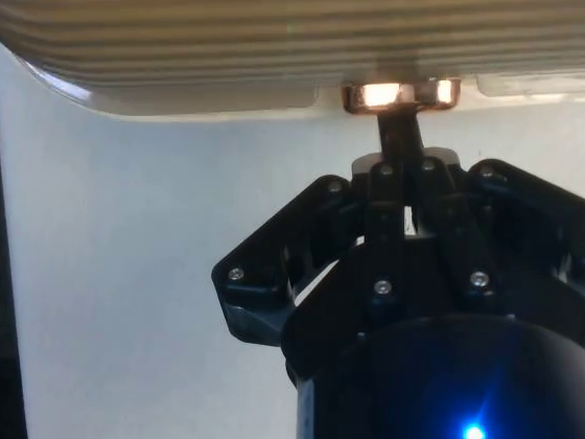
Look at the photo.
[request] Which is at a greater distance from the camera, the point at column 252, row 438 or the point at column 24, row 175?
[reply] point at column 252, row 438
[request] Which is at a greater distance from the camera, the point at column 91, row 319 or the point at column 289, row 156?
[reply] point at column 91, row 319
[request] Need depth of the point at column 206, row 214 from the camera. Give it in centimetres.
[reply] 46.8
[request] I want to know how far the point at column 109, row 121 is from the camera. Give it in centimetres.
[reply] 44.9
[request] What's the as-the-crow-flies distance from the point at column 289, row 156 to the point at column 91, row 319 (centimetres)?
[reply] 21.2
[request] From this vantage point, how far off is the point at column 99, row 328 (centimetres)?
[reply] 51.5
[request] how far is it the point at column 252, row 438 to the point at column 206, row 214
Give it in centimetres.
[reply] 20.7
